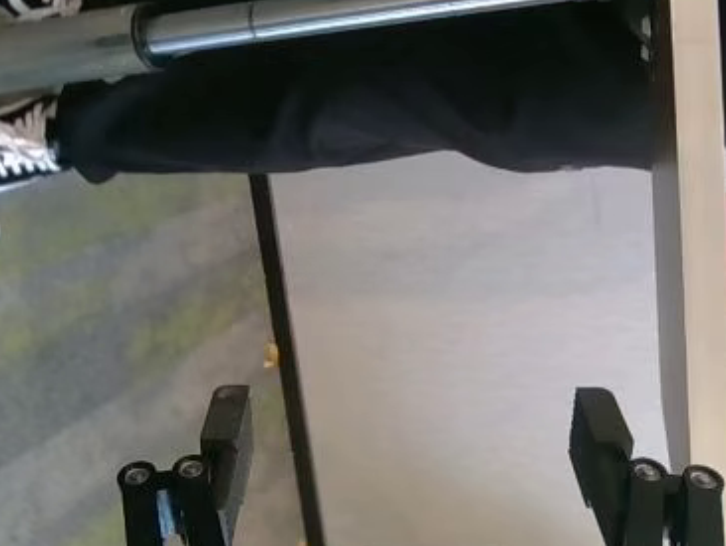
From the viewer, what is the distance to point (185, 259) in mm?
1303

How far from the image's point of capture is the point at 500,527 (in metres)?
1.482

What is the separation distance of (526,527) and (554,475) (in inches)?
4.87

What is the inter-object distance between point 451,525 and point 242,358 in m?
0.505

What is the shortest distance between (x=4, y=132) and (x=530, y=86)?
59.9cm

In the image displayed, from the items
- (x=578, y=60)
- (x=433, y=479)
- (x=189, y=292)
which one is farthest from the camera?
(x=433, y=479)

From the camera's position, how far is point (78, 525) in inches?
43.28

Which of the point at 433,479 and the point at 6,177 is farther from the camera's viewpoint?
the point at 433,479

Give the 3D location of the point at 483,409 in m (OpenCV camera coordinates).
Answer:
(0.214, 0.241, 1.424)

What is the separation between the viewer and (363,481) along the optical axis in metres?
1.579

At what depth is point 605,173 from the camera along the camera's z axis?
1.214 m

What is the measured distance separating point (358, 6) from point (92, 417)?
2.711 feet

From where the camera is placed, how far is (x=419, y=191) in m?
1.346

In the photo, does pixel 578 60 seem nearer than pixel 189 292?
Yes

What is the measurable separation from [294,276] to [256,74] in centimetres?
76.7

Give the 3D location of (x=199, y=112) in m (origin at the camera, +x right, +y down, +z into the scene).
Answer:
(-0.171, -0.168, 0.806)

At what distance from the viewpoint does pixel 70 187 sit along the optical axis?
1.074m

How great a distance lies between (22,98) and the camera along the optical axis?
92.2 cm

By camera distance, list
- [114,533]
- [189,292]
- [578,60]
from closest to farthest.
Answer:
[578,60]
[114,533]
[189,292]

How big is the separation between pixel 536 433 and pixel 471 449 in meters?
0.129

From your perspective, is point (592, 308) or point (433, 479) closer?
point (592, 308)

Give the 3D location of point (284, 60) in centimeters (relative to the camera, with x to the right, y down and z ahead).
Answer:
(-7.6, -20.7, 74.6)

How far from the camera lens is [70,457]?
3.559ft
